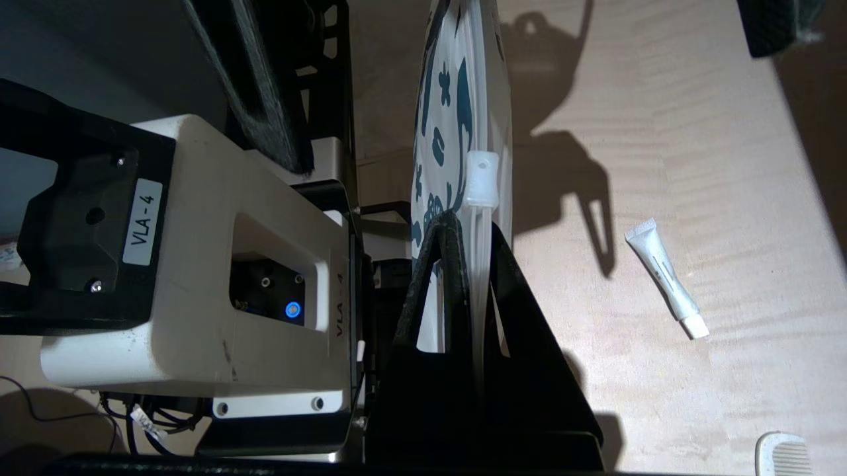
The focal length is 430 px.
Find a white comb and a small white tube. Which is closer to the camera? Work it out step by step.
White comb: at (781, 447), depth ≈ 21.9 cm
Small white tube: at (642, 237), depth ≈ 26.1 cm
Comparison: 21.9 < 26.1
Closer to the camera: white comb
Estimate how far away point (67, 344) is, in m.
0.185
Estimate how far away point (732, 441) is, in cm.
22.6
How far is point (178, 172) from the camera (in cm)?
20.9
